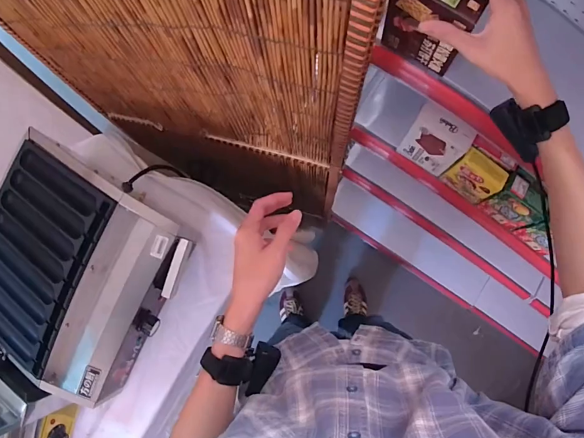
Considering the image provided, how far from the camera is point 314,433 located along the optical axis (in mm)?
308

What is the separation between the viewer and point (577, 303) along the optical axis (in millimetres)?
293

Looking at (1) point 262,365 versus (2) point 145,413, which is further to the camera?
(2) point 145,413

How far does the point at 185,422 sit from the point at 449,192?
0.621m

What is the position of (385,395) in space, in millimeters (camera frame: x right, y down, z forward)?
(94, 181, 358)

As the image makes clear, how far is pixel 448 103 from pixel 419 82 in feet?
0.154

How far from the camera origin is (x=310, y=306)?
4.920 feet

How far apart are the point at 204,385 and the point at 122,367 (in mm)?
255

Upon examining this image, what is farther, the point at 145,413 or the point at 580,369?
the point at 145,413

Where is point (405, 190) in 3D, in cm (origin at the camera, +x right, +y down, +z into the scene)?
(30.3, -7.8, 100.3)

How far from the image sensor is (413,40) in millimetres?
390

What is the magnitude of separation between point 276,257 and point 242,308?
0.225ft

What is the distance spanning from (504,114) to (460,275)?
43.76 inches

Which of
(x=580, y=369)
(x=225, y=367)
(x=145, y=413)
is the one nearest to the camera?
(x=580, y=369)

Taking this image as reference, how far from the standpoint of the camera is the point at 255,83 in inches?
16.69

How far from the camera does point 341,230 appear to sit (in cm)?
154.1

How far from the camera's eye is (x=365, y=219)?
151.1 centimetres

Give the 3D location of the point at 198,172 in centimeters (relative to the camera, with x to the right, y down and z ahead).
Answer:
(-23.1, -11.6, 92.6)

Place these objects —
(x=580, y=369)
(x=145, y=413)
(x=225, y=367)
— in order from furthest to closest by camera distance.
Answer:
(x=145, y=413), (x=225, y=367), (x=580, y=369)

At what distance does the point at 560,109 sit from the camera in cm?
29.7

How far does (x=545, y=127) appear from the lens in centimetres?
29.7

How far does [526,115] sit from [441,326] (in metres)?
1.454
